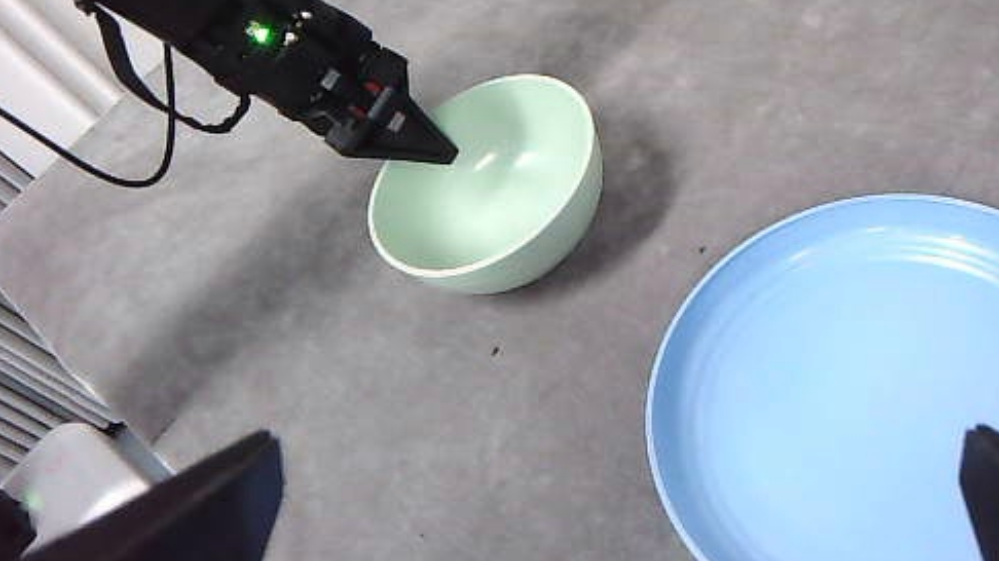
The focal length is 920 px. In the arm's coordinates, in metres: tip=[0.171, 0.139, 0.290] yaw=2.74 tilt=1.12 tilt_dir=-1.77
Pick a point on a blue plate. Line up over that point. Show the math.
Blue plate: pixel (835, 356)
Going straight down, the gripper lands: below the image
Error right in the image ≈ 0.000 m
Error up in the image ≈ 0.172 m
Image right, in the arm's axes = (cos(yaw), sin(yaw)) = (cos(2.74), sin(2.74)) = (-0.920, 0.391)
Image up, in the arm's axes = (-sin(yaw), cos(yaw)) = (-0.391, -0.920)
Move = error right · image right + error up · image up = 0.000 · (-0.920, 0.391) + 0.172 · (-0.391, -0.920) = (-0.067, -0.158) m
New position = tip + move = (0.171, 0.139) + (-0.067, -0.158) = (0.104, -0.019) m
Length of the move = √((-0.067)² + (-0.158)²) = 0.172 m
Lined up before the move (within 0.02 m)? 0.172 ≥ 0.02, so no
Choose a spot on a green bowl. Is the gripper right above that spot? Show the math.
Green bowl: pixel (484, 222)
Going straight down, the gripper lands: below the image
Error right in the image ≈ -0.183 m
Error up in the image ≈ 0.295 m
Image right, in the arm's axes = (cos(yaw), sin(yaw)) = (cos(2.74), sin(2.74)) = (-0.920, 0.391)
Image up, in the arm's axes = (-sin(yaw), cos(yaw)) = (-0.391, -0.920)
Move = error right · image right + error up · image up = -0.183 · (-0.920, 0.391) + 0.295 · (-0.391, -0.920) = (0.053, -0.343) m
New position = tip + move = (0.171, 0.139) + (0.053, -0.343) = (0.224, -0.204) m
Length of the move = √(0.053² + (-0.343)²) = 0.347 m
Lined up (within 0.02 m)? 0.347 ≥ 0.02, so no
